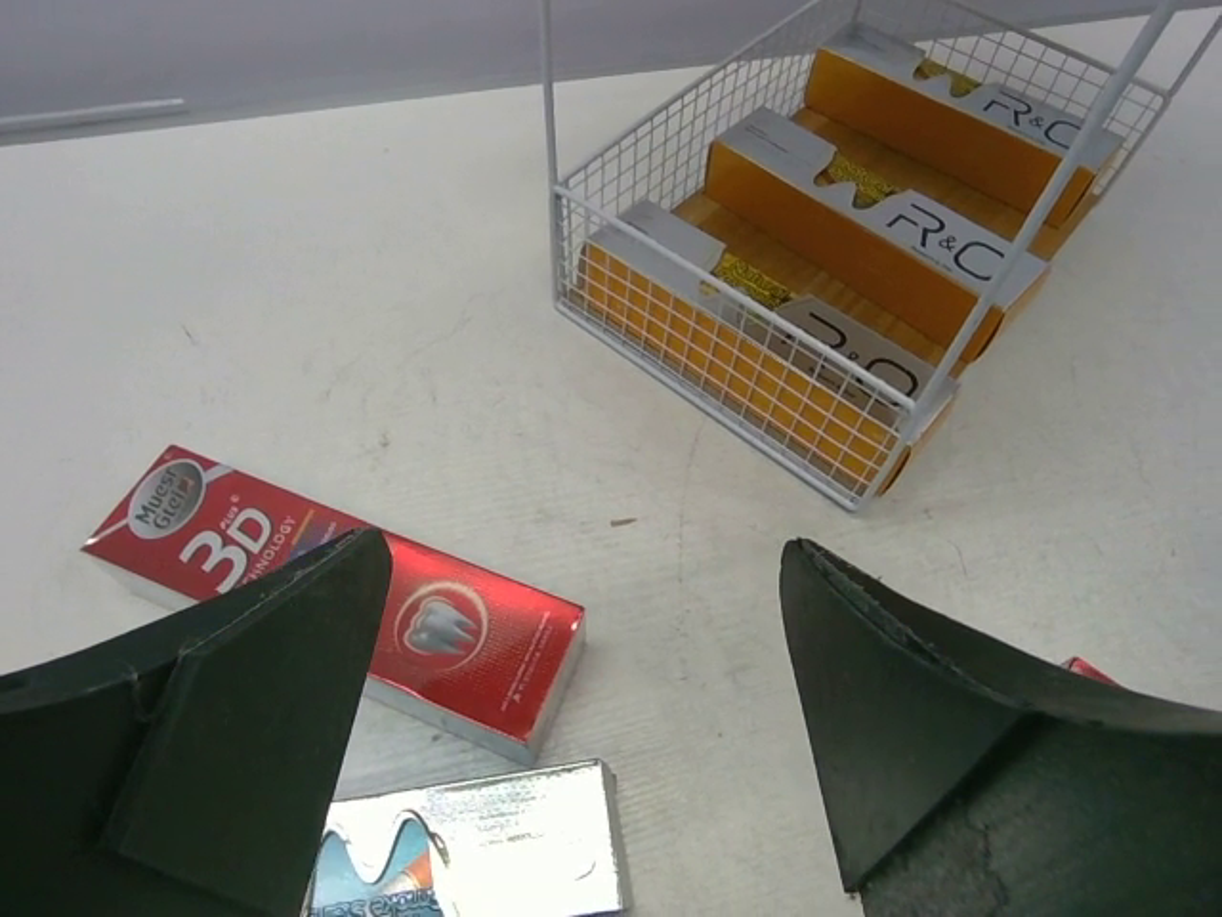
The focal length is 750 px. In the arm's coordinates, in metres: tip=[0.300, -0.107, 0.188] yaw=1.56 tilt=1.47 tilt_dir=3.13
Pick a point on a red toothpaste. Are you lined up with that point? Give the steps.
Red toothpaste: at (478, 650)
Going straight down, the gripper lands at: (579, 756)
Error right in the image ≈ -0.038 m
Error up in the image ≈ 0.028 m
Image right, in the arm's axes = (cos(yaw), sin(yaw)) = (cos(1.56), sin(1.56)) = (0.011, 1.000)
Image up, in the arm's axes = (-sin(yaw), cos(yaw)) = (-1.000, 0.011)
Move = error right × image right + error up × image up = -0.038 × (0.011, 1.000) + 0.028 × (-1.000, 0.011) = (-0.028, -0.038) m
Target = tip + move = (0.300, -0.107) + (-0.028, -0.038) = (0.272, -0.145) m
Distance to move = √((-0.028)² + (-0.038)²) = 0.047 m
Lined up (within 0.02 m)? 0.047 ≥ 0.02, so no
